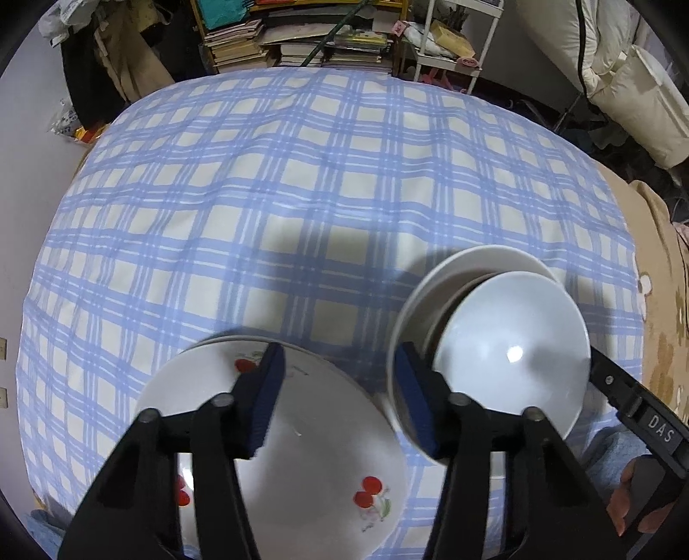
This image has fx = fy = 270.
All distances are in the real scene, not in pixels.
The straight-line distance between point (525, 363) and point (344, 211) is one hundred seventy-one millimetres.
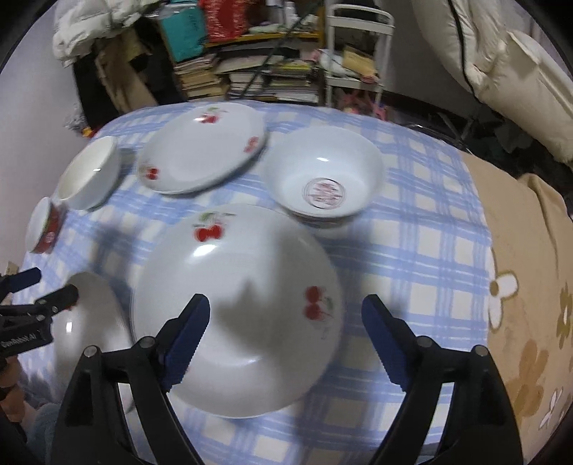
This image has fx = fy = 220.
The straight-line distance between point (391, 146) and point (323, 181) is one hundred twenty-two millimetres.
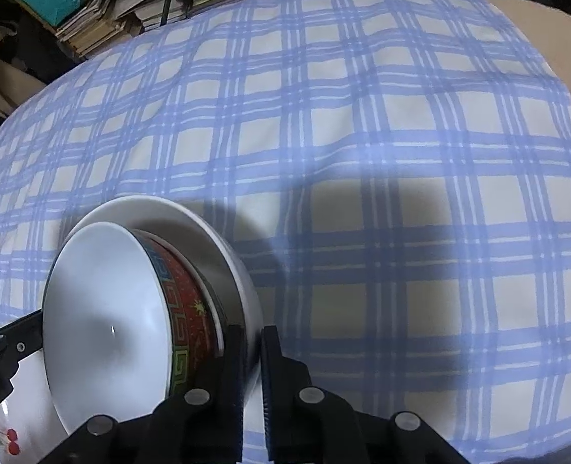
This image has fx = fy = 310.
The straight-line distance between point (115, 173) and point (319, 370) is two hundred ten millimetres.
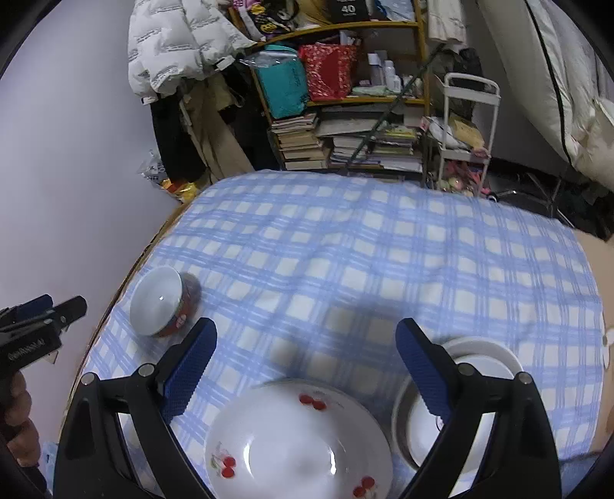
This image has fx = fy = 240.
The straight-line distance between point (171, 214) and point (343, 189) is one thousand one hundred thirteen millimetres.
